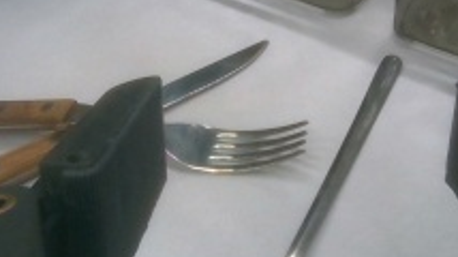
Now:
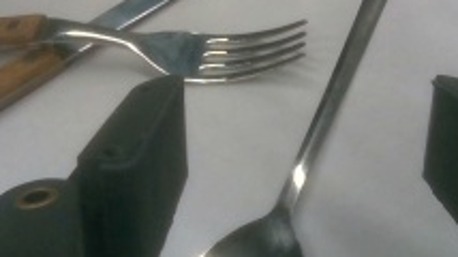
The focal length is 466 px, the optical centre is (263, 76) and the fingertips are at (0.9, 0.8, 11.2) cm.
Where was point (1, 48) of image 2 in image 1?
[32, 126]
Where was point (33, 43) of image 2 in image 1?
[61, 125]
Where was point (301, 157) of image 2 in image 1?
[295, 246]
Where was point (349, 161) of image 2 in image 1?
[341, 253]
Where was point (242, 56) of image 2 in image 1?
[248, 150]
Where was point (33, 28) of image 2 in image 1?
[64, 111]
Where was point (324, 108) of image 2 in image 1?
[319, 201]
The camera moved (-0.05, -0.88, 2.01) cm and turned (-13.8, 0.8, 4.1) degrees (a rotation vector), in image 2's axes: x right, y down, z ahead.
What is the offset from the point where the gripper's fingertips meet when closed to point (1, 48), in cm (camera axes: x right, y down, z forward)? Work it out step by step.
In image 1: (32, 126)
Lens distortion: small
With the camera's turn undone = (32, 126) rotated by (13.8, -0.8, -4.1) degrees = (24, 30)
Disparity in x = 24 − 1 = 23 px
Pixels from centre = 24 − 263 = -239 px
Depth = (focal length × move right − pixels from centre × move ahead) ÷ disparity = (466 × (-0.05) − (-239) × 2.01) ÷ 23 = (-23.3 − (-480.39)) ÷ 23 = 457.09 ÷ 23 = 19.9 cm
Right of the camera = (x − centre x) × depth ÷ focal length = (1 − 263) × 19.9 ÷ 466 = -11.2 cm
Down from the camera = (y − centre y) × depth ÷ focal length = (48 − 76) × 19.9 ÷ 466 = -1.2 cm
Offset = (right, down, depth) − fingertips = (-11.2, -1.2, 19.9) − (0.9, 0.8, 11.2) = (-12.1, -2.0, 8.7) cm
Between the fingers? no
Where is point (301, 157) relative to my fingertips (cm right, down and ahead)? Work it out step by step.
In image 1: (295, 246)
Lens distortion: small
With the camera's turn undone = (295, 246) rotated by (13.8, -0.8, -4.1) degrees = (294, 125)
Disparity in y = 125 − 157 = -32 px
Pixels from centre = 125 − 76 = 49 px
Depth = (focal length × move down − pixels from centre × move ahead) ÷ disparity = (466 × (-0.88) − 49 × 2.01) ÷ (-32) = (-410.08 − 98.49) ÷ (-32) = -508.57 ÷ (-32) = 15.9 cm
Right of the camera = (x − centre x) × depth ÷ focal length = (301 − 263) × 15.9 ÷ 466 = 1.3 cm
Down from the camera = (y − centre y) × depth ÷ focal length = (157 − 76) × 15.9 ÷ 466 = 2.8 cm
Offset = (right, down, depth) − fingertips = (1.3, 2.8, 15.9) − (0.9, 0.8, 11.2) = (0.4, 2.0, 4.7) cm
Between the fingers? no
